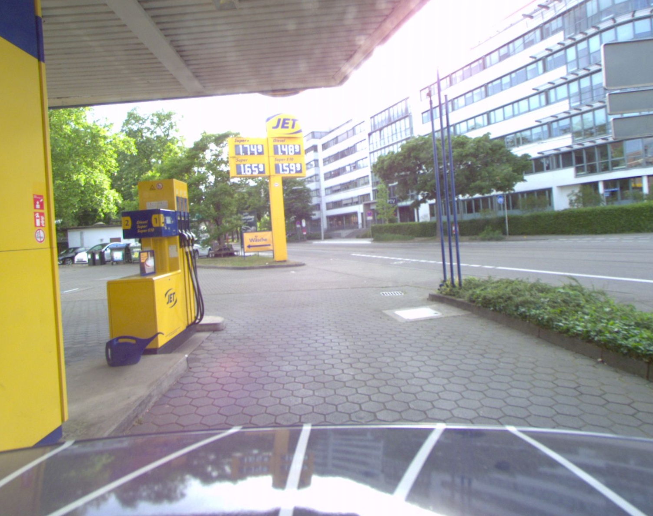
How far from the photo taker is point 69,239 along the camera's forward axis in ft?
112

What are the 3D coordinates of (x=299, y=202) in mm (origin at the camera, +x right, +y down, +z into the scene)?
(-4391, -8873, 62590)

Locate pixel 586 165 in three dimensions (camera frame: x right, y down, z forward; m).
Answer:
(22.49, -8.12, 34.97)

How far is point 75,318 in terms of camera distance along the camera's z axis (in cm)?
910

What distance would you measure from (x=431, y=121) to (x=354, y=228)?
184 feet

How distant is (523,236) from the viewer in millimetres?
30710

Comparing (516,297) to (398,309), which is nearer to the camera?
(516,297)

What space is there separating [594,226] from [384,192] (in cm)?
2769

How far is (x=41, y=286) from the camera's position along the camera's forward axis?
2.60m

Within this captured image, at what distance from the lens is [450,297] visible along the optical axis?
27.3 ft

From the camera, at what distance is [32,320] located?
2526 millimetres

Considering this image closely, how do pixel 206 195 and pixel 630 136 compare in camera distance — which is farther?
pixel 206 195

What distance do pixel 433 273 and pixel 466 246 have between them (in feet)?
39.6

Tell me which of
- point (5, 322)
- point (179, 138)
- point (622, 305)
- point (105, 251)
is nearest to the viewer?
point (5, 322)

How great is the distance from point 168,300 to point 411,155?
103ft

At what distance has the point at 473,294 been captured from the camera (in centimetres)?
788

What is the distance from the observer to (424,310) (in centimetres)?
825

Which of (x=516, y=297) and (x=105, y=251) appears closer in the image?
(x=516, y=297)

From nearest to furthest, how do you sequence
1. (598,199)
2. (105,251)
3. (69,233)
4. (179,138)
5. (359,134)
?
(105,251) → (598,199) → (69,233) → (179,138) → (359,134)

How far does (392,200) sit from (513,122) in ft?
69.1

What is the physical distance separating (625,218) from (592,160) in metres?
17.3

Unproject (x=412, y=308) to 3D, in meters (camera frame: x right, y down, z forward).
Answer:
(1.81, 1.04, 8.61)

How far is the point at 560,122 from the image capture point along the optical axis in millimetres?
36560
